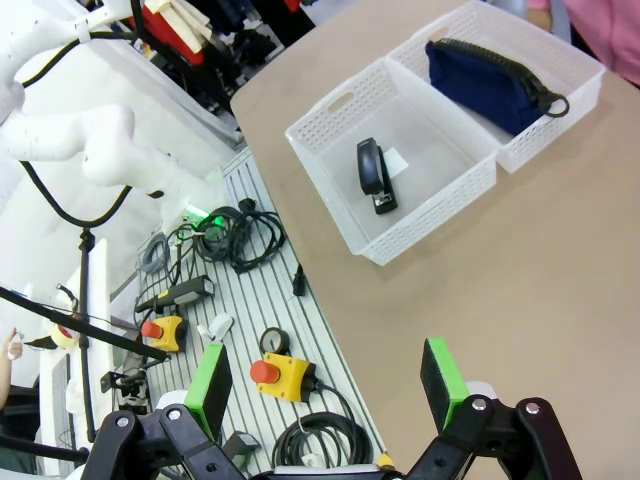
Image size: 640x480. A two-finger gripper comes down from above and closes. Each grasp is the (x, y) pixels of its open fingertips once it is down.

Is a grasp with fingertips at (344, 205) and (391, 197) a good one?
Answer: No

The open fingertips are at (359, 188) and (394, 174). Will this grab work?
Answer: Yes

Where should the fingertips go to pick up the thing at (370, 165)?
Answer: [[355, 170], [392, 153]]

